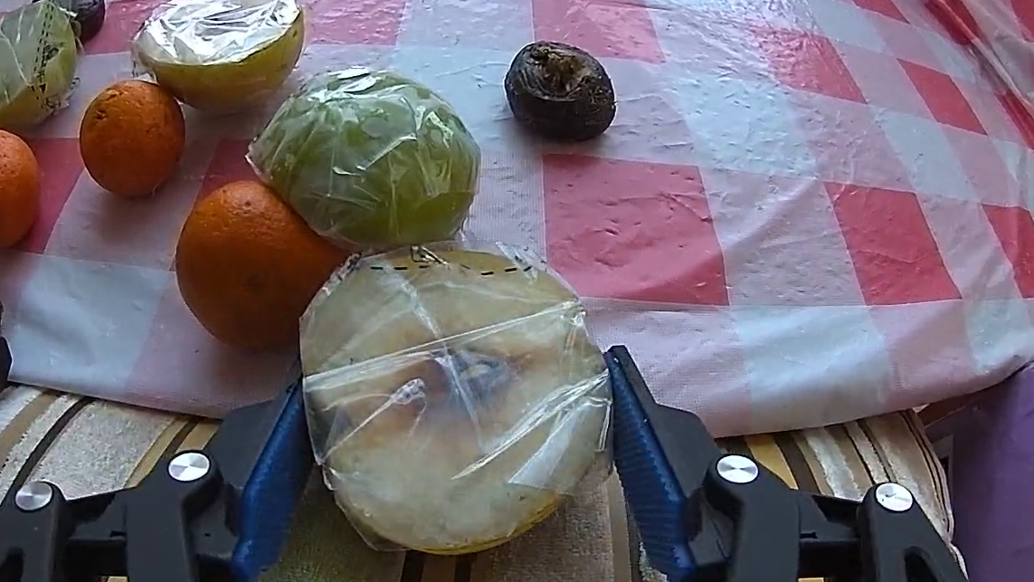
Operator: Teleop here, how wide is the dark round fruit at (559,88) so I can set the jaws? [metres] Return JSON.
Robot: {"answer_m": 0.039}
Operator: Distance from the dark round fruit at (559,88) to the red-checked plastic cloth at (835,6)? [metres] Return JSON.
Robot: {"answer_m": 0.243}
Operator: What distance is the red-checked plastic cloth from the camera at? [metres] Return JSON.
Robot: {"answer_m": 0.275}
